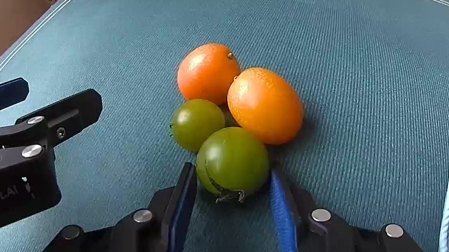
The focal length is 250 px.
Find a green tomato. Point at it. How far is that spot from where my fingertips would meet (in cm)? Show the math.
Where the fingertips would meet: at (233, 174), depth ≈ 12.9 cm
Green tomato: at (197, 118), depth ≈ 12.7 cm
Ahead = object depth − fingertip depth = 12.7 − 12.9 = -0.2 cm
Right of the fingertips ≈ -1.9 cm
Down from the fingertips ≈ -3.0 cm
Distance = √(ahead² + right² + down²) = √((-0.2)² + (-1.9)² + (-3.0)²) = 3.6 cm
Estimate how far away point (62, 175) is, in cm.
13.6
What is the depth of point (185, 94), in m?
0.148
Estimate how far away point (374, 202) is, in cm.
10.9
